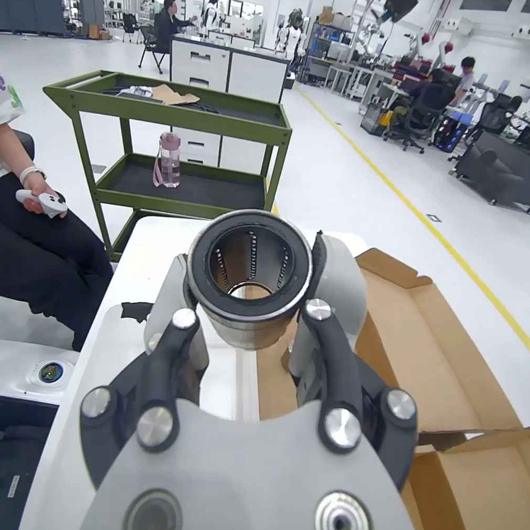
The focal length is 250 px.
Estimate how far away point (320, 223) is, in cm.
174.0
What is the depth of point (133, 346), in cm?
38.4
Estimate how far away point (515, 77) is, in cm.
384.3
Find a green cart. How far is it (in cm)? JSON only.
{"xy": [207, 192], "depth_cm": 104.6}
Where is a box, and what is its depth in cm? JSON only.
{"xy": [511, 484], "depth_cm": 28.5}
